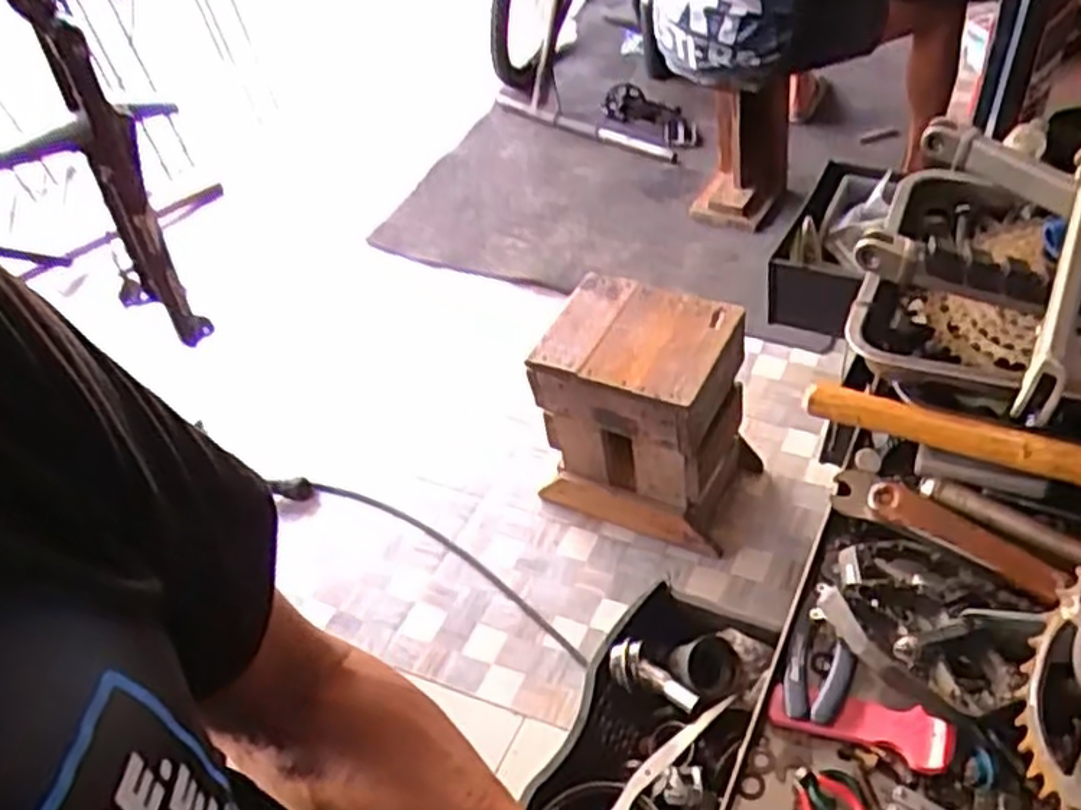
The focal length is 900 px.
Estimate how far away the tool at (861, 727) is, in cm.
59.3
